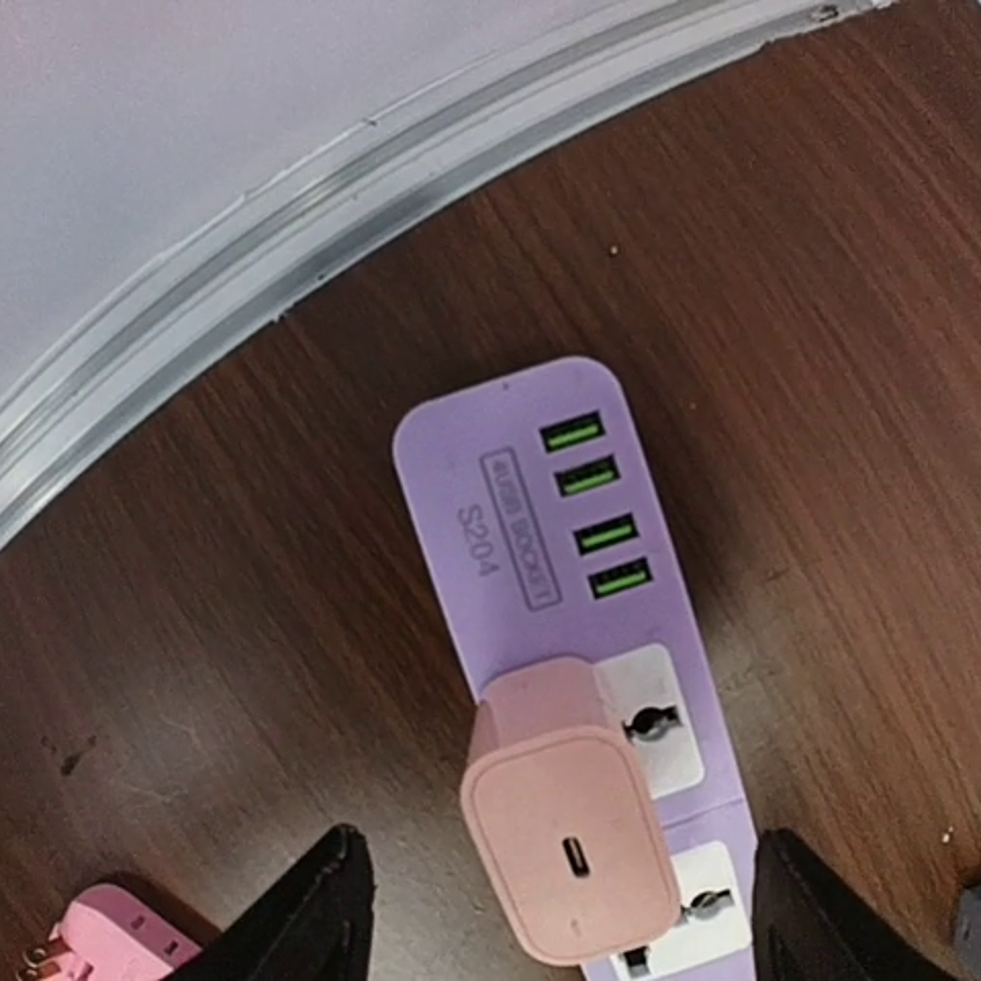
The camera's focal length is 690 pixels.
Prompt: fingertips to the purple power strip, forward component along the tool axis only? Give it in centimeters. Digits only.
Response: 6.4

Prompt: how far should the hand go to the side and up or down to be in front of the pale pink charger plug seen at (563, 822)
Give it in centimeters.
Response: right by 0.0 / up by 0.4

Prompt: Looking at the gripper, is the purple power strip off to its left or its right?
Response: left

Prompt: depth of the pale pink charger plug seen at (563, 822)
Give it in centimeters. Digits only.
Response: 9.6

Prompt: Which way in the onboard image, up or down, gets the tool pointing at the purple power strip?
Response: up

